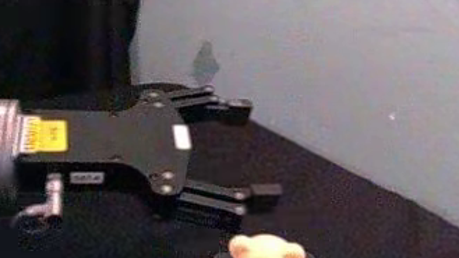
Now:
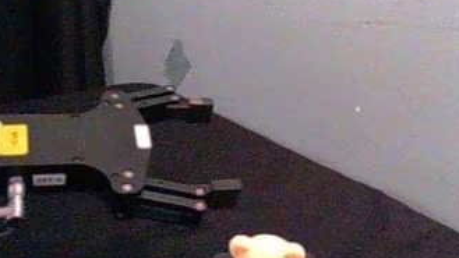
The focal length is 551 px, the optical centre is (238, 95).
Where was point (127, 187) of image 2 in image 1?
[166, 188]
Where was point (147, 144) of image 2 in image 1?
[186, 145]
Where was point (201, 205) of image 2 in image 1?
[241, 209]
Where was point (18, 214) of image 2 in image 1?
[56, 211]
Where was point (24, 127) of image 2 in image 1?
[63, 123]
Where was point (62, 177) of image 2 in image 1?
[100, 176]
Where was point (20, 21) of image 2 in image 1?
[49, 18]
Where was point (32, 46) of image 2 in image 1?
[60, 43]
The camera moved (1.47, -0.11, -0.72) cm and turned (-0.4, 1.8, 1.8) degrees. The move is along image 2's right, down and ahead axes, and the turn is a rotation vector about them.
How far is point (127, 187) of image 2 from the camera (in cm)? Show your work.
Same point in image 1: (166, 188)
Lens distortion: small
Corrected for the turn = (166, 188) rotated by (0.4, -1.8, -1.8) degrees = (151, 187)
Disparity in x = 151 − 127 = 24 px
Pixels from centre = 151 − 238 = -87 px
Depth = (focal length × move right − pixels from centre × move ahead) ÷ disparity = (551 × 1.47 − (-87) × (-0.72)) ÷ 24 = (809.97 − 62.64) ÷ 24 = 747.33 ÷ 24 = 31.1 cm
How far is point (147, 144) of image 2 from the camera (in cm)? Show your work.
Same point in image 1: (186, 145)
Lens distortion: small
Corrected for the turn = (186, 145) rotated by (0.4, -1.8, -1.8) degrees = (170, 143)
Disparity in x = 170 − 147 = 23 px
Pixels from centre = 170 − 238 = -68 px
Depth = (focal length × move right − pixels from centre × move ahead) ÷ disparity = (551 × 1.47 − (-68) × (-0.72)) ÷ 23 = (809.97 − 48.96) ÷ 23 = 761.01 ÷ 23 = 33.1 cm
